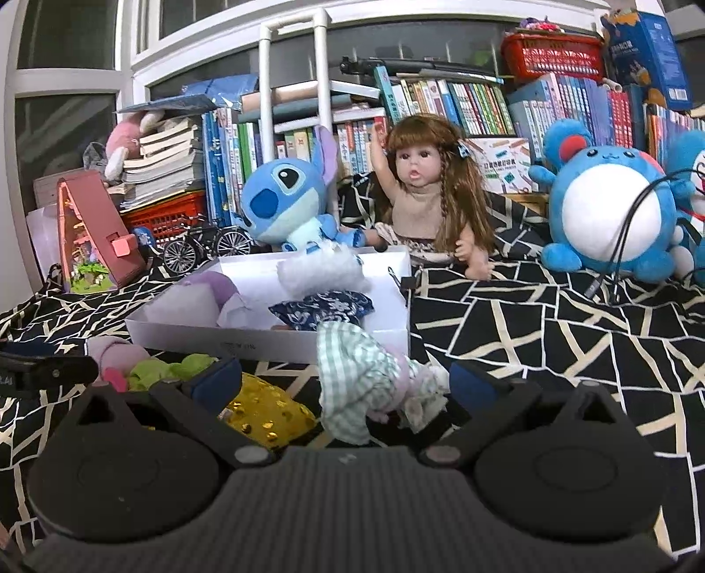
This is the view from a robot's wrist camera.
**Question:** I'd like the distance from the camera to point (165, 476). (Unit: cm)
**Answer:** 4.8 centimetres

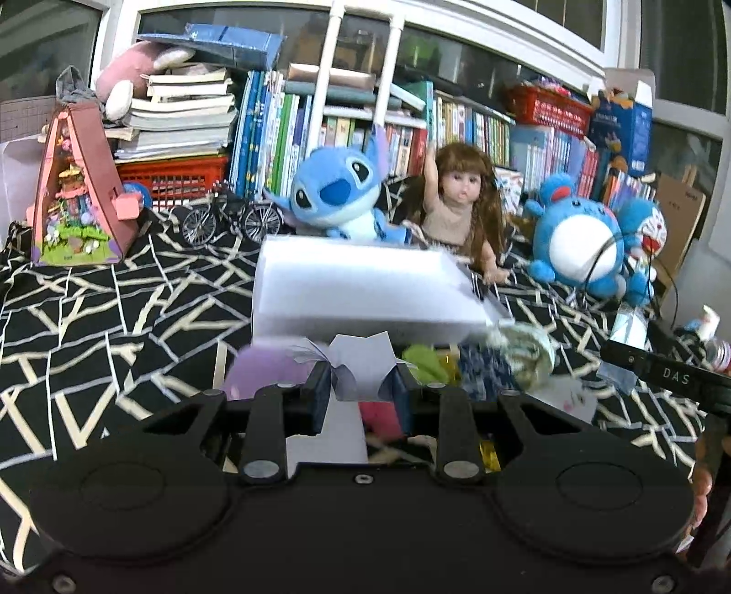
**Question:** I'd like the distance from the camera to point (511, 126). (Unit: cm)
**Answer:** 73.9 centimetres

